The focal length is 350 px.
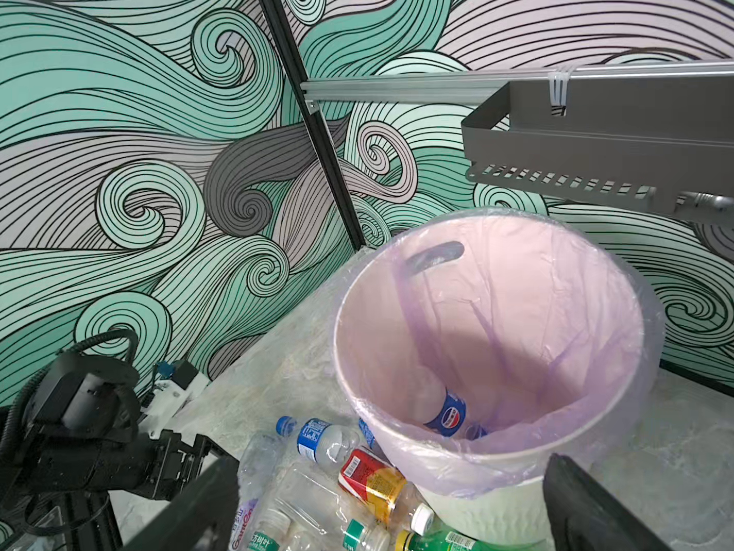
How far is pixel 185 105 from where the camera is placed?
645 mm

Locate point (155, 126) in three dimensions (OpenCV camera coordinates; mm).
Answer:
(-361, -241, 624)

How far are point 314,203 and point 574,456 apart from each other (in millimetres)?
763

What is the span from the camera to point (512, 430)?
232 millimetres

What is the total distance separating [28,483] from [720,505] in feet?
2.378

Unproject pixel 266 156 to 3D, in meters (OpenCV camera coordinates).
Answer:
(-0.213, -0.240, 0.769)

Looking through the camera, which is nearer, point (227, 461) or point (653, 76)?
point (227, 461)

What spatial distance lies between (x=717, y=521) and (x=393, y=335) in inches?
16.39

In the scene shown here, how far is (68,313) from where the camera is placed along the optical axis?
62.4cm

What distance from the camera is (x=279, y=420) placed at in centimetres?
61.0

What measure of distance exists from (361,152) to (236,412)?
56.8 centimetres

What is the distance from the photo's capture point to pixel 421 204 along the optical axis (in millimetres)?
740

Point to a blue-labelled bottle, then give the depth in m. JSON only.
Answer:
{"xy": [442, 411], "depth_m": 0.509}

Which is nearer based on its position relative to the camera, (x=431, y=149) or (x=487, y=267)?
(x=487, y=267)

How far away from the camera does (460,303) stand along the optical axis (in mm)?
474

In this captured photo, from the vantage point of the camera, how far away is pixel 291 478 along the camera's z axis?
1.863 ft

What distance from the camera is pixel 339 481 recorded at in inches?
19.32

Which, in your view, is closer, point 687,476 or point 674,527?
point 674,527
